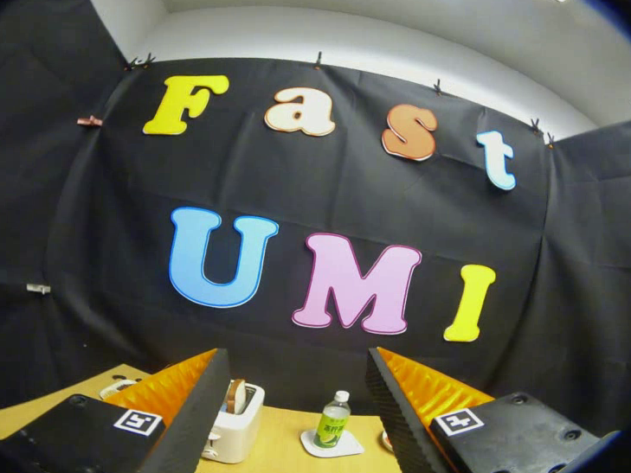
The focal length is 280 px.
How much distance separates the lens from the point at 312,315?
2.648 ft

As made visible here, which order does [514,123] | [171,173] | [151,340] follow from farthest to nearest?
[514,123] > [171,173] > [151,340]

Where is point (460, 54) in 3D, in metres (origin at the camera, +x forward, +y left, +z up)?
(1.033, -0.770, 1.099)

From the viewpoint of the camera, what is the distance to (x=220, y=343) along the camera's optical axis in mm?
784

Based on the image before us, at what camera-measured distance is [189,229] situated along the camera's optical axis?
83.9 centimetres

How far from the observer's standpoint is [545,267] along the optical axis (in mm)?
830

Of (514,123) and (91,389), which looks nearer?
(91,389)

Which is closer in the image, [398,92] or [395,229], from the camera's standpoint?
[395,229]

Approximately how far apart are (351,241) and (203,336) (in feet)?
1.882

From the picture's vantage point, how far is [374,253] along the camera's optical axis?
0.848m

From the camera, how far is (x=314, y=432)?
1.870ft

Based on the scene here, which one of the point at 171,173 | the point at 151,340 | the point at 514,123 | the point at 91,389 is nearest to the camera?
the point at 91,389

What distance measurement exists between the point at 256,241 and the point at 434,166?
2.186ft

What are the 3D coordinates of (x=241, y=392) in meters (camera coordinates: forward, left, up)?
(0.505, 0.156, -0.381)

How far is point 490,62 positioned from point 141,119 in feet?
5.820

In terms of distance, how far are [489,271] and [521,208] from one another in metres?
0.336

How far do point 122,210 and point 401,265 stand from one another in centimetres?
97.5

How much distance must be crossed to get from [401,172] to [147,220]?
874mm

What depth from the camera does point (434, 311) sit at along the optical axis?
2.705 ft

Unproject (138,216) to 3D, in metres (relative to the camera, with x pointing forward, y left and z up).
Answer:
(0.841, 0.605, 0.082)

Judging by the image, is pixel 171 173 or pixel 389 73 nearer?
pixel 171 173

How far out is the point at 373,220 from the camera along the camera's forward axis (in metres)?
0.866

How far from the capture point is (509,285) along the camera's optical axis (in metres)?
0.845
